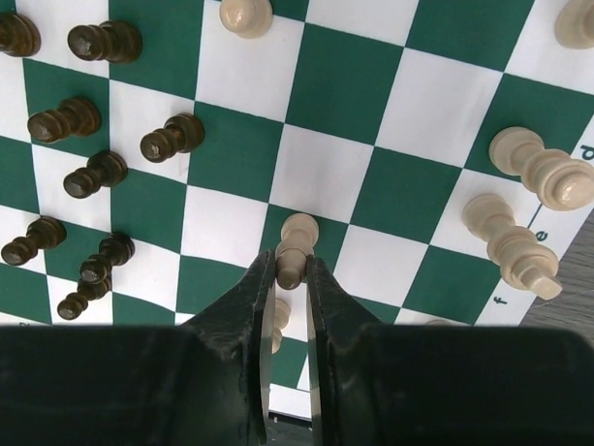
Input: For the spot at (27, 201) and the spot at (109, 24), how much farther from the camera is the first? Round it.
Output: About 2 inches further away.
Input: What's the depth to the spot at (352, 39)? Round it.
Output: It's roughly 5 inches from the lens.
Input: If I'm looking through this camera, how far away is the spot at (15, 287)? Round it.
Output: 8 inches from the camera.
Input: The spot at (352, 39) to the spot at (109, 24), how far? Round it.
Output: 3 inches or so.
Input: Is the spot at (525, 434) nearer than 0.48 inches to the camera or not?
Output: Nope
Input: Compute the norm of the vector from the spot at (15, 287) to the spot at (202, 320). Round it.
Output: It's about 7 inches.
Input: Work out how far the spot at (202, 320) is from the camera's viewpoint. Round it.
Output: Somewhere near 3 inches.
